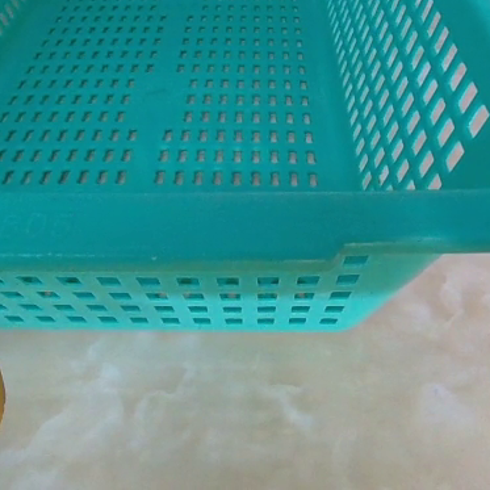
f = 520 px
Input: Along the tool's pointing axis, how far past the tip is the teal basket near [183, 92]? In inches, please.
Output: Roughly 8 inches.
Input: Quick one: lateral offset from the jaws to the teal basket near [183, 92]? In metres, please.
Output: Roughly 0.04 metres to the left.
